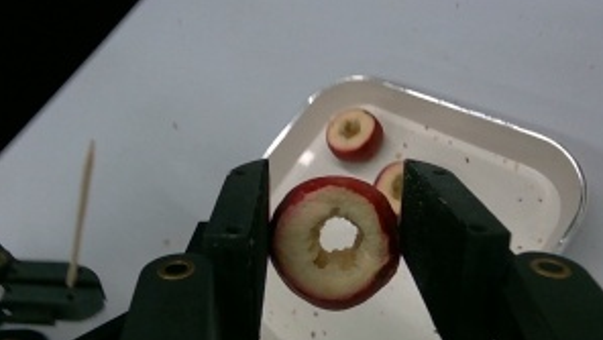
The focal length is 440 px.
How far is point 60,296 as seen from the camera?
20.1 centimetres

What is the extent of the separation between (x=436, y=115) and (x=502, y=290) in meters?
0.164

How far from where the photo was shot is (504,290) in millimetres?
66

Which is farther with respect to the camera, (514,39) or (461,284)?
(514,39)

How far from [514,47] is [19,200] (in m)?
0.418

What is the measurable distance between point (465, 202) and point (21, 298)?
0.665 ft

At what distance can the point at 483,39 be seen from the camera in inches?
9.66

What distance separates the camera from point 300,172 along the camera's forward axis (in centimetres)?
25.7

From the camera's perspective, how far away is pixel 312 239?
8.5 cm

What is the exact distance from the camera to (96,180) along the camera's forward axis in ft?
1.179

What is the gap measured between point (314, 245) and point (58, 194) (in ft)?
1.173

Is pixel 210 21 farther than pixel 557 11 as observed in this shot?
Yes

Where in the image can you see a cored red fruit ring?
(337,241)

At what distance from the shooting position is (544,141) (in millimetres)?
182

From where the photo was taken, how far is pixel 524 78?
0.222m

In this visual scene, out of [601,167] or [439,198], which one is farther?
[601,167]

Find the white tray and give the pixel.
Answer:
(540, 153)

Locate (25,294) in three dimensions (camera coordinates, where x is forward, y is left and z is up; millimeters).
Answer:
(199, 125, -56)

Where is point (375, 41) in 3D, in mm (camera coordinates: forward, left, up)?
(285, -48, 83)
